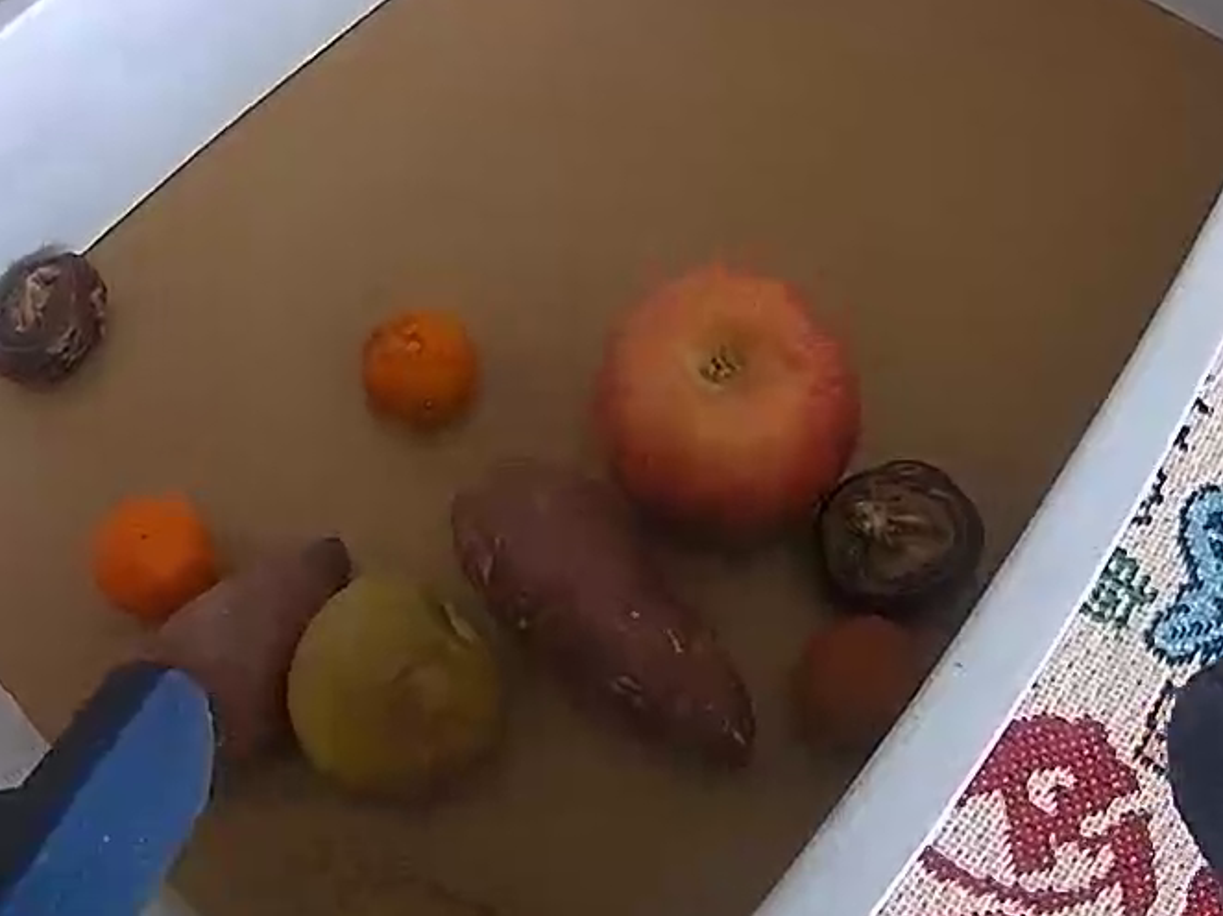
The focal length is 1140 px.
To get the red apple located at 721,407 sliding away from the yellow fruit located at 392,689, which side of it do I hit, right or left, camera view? Left.
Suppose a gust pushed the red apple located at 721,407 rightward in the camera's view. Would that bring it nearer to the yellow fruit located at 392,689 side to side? No.
